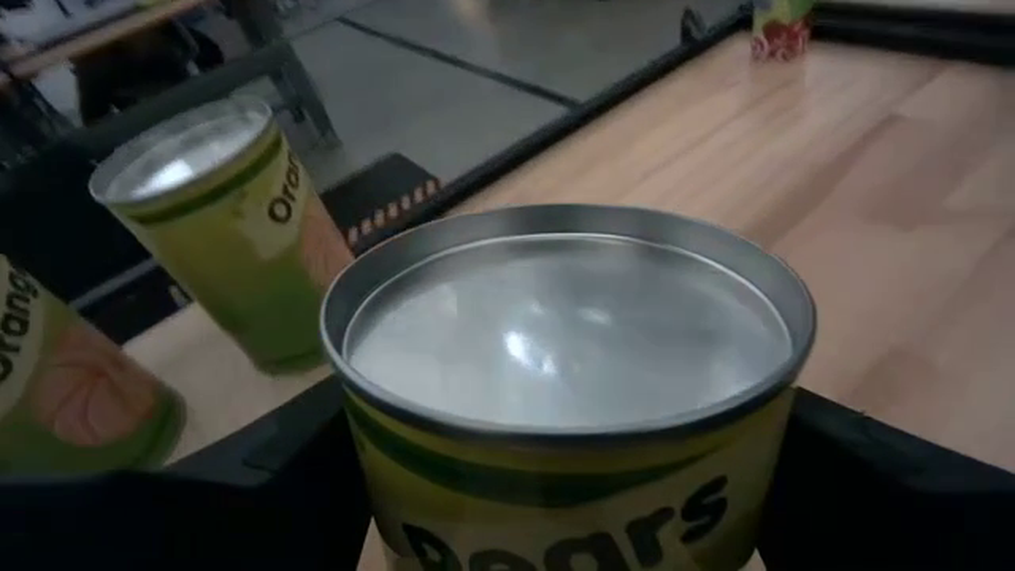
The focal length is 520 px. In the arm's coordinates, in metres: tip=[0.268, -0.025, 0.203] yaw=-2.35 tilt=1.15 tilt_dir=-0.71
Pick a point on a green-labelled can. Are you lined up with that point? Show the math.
Green-labelled can: pixel (89, 413)
Where the gripper would land if lowered vertically: (558, 379)
Error right in the picture ≈ -0.171 m
Error up in the picture ≈ 0.035 m (measured parallel to the ground, though from here the point appears below the landing spot)
Picture right, in the arm's axes = (cos(yaw), sin(yaw)) = (cos(-2.35), sin(-2.35)) = (-0.703, -0.711)
Picture up, in the arm's axes = (-sin(yaw), cos(yaw)) = (0.711, -0.703)
Move = error right × picture right + error up × picture up = -0.171 × (-0.703, -0.711) + 0.035 × (0.711, -0.703) = (0.145, 0.097) m
New position = tip + move = (0.268, -0.025) + (0.145, 0.097) = (0.413, 0.072) m
Distance to move = √(0.145² + 0.097²) = 0.174 m
Lined up (within 0.02 m)? 0.174 ≥ 0.02, so no
